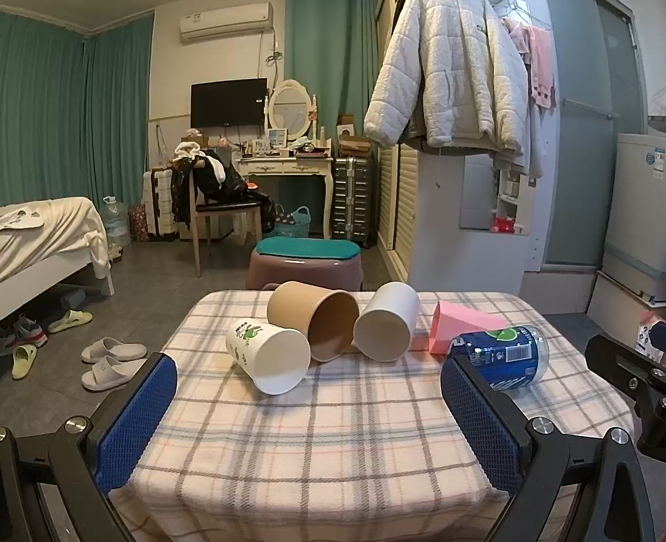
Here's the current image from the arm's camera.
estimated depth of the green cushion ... 1.0 metres
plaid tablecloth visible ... yes
